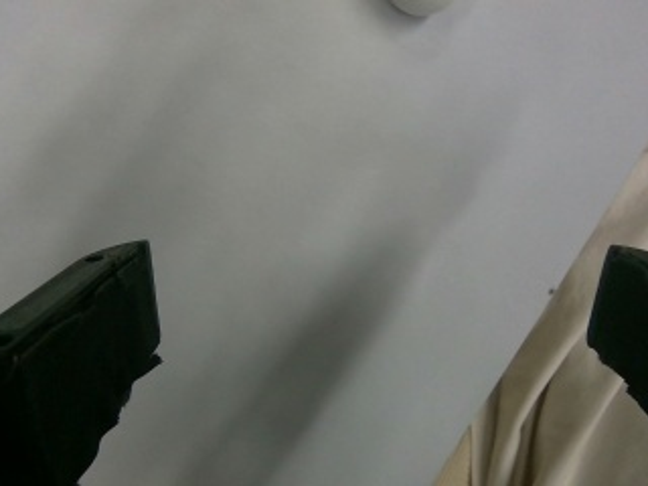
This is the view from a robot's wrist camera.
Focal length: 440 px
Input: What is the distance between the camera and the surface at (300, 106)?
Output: 15.1cm
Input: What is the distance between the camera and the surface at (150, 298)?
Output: 8.6cm
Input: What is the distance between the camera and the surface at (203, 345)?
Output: 15.2cm
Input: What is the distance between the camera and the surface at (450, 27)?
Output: 15.5cm
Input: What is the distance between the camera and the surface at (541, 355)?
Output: 20.1cm
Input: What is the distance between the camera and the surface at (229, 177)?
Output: 14.9cm
